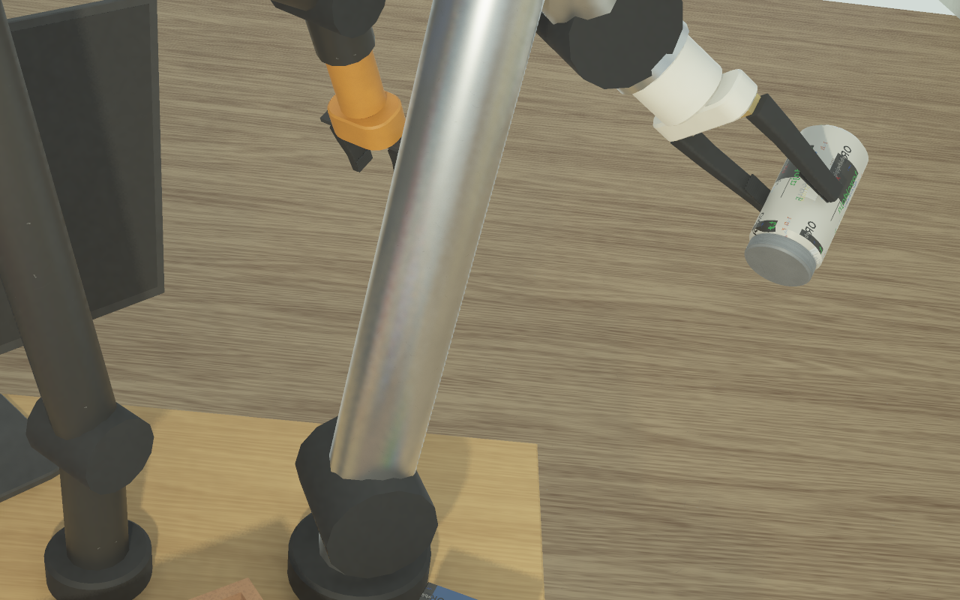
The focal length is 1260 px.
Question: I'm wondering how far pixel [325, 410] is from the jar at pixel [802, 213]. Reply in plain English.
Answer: The real-world distance between the jar at pixel [802, 213] and pixel [325, 410] is approximately 162 cm.

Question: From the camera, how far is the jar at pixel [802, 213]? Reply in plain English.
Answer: The z-distance from the camera to the jar at pixel [802, 213] is 112 cm.

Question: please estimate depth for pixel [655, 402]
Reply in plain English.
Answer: Pixel [655, 402] has a depth from the camera of 274 cm.

